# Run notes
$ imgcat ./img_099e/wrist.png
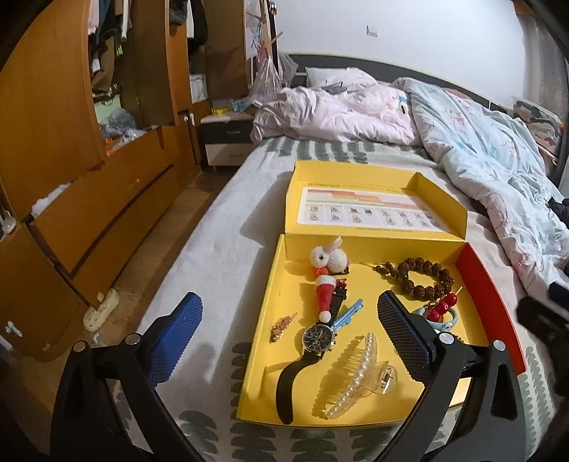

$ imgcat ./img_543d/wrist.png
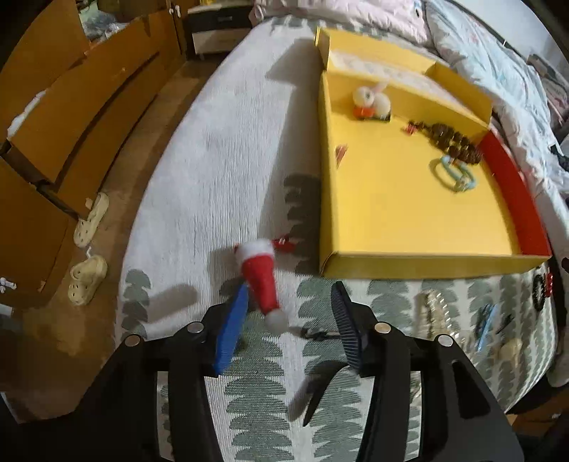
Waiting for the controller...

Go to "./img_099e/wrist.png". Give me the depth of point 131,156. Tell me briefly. Roughly 68.8 centimetres.
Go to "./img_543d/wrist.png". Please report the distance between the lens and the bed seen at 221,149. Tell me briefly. Close to 22.9 centimetres.
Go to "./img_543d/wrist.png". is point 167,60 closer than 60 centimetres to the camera Nope
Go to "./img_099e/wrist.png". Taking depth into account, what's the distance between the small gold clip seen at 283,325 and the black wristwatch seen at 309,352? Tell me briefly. That's roughly 4.8 centimetres.
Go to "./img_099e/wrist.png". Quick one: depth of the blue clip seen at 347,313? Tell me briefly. Roughly 25.5 centimetres from the viewpoint.
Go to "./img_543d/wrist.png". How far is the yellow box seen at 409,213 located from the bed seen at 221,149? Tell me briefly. About 21.5 centimetres apart.
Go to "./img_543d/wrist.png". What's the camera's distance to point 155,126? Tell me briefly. I'd say 82.7 centimetres.
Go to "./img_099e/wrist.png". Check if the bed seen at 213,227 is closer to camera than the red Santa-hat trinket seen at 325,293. Nope
